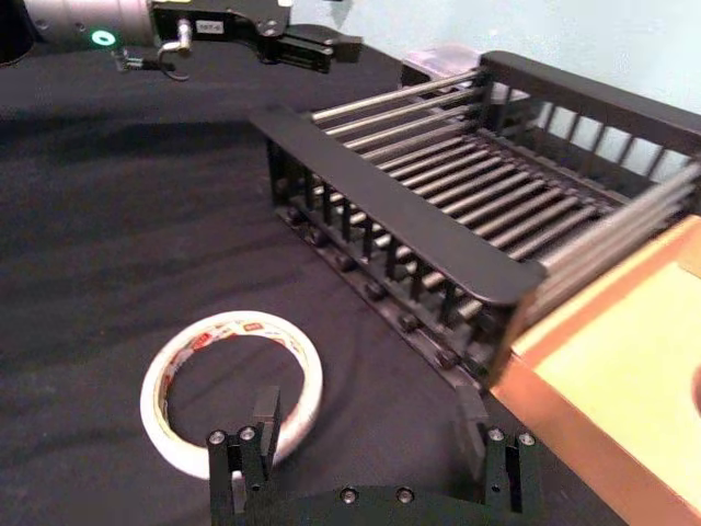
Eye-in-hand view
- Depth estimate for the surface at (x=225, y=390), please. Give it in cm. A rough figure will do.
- The camera is 23 centimeters from the surface at (x=225, y=390).
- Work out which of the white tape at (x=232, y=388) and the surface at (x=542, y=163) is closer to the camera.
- That would be the white tape at (x=232, y=388).
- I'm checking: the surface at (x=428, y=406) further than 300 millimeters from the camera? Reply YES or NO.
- NO
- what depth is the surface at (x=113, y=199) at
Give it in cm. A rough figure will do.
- Its depth is about 36 centimeters.
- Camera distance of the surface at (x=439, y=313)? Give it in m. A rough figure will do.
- Roughly 0.23 meters.
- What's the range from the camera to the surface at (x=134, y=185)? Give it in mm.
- Close to 378 millimeters.
